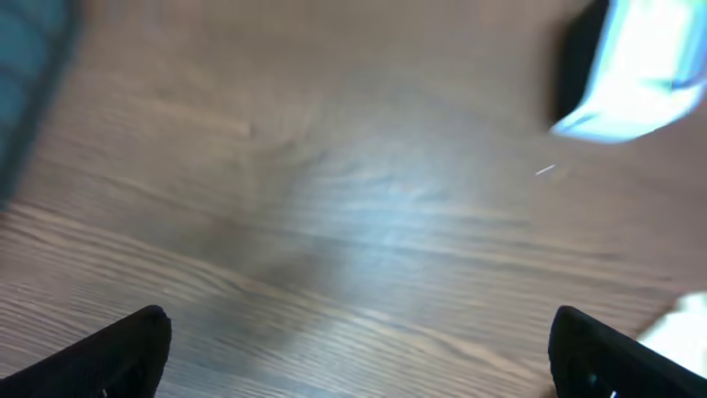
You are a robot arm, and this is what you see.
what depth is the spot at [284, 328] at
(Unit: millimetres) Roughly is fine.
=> ~314 millimeters
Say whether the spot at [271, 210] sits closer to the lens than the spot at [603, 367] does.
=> no
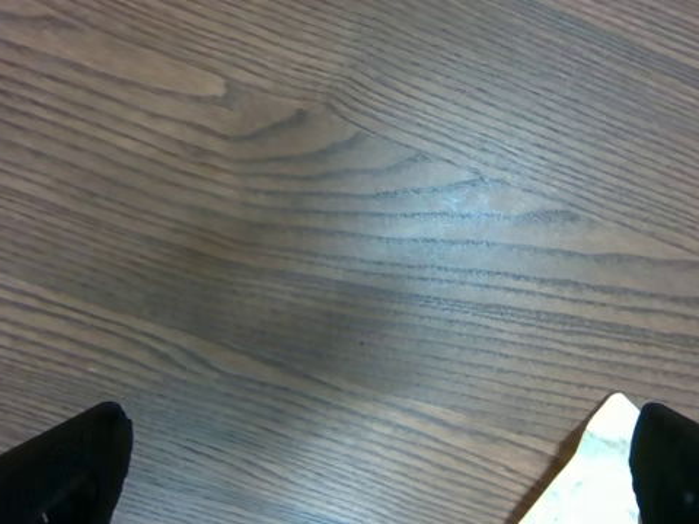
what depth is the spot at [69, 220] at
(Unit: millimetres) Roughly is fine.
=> ~235 millimeters
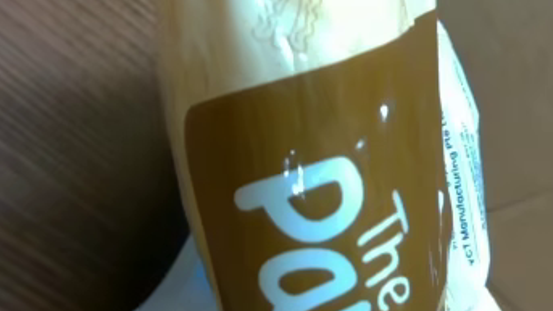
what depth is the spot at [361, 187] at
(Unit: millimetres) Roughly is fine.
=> ~63 millimeters
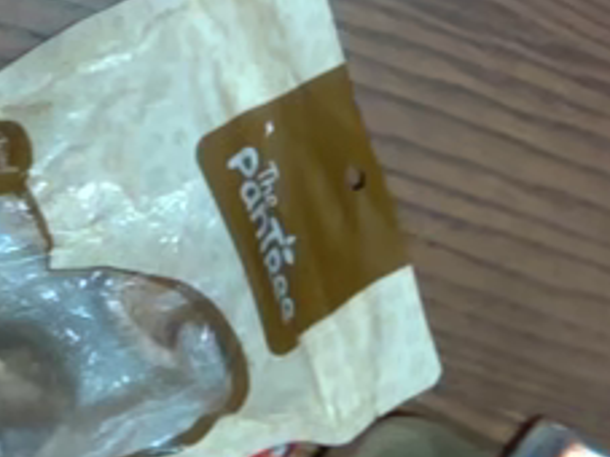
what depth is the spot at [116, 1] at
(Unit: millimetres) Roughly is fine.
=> ~253 millimeters
